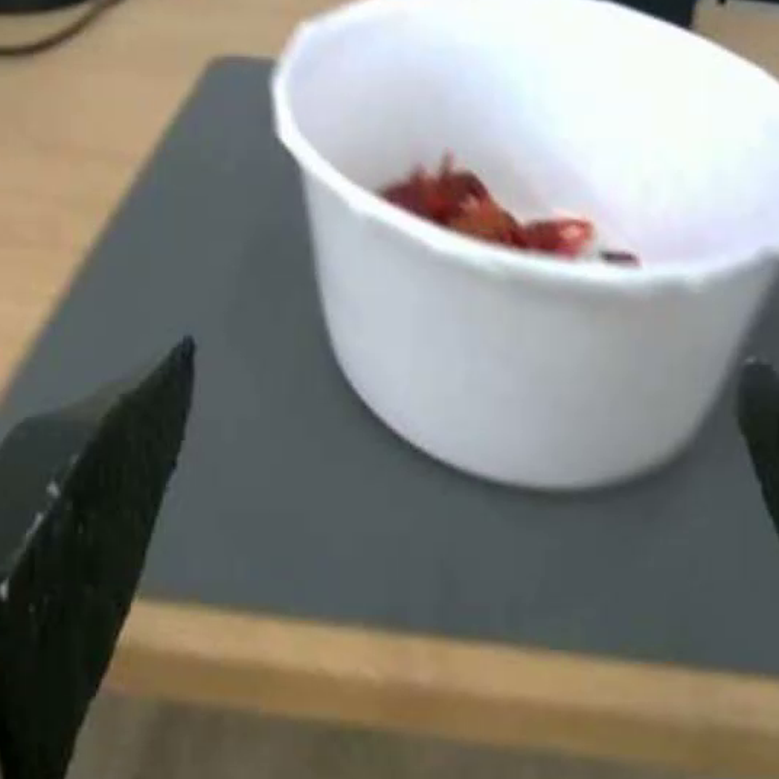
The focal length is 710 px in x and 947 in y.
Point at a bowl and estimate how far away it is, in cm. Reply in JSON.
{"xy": [555, 224], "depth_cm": 39.1}
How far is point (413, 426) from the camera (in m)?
0.282
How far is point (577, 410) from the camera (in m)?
0.253
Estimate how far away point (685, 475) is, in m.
0.299
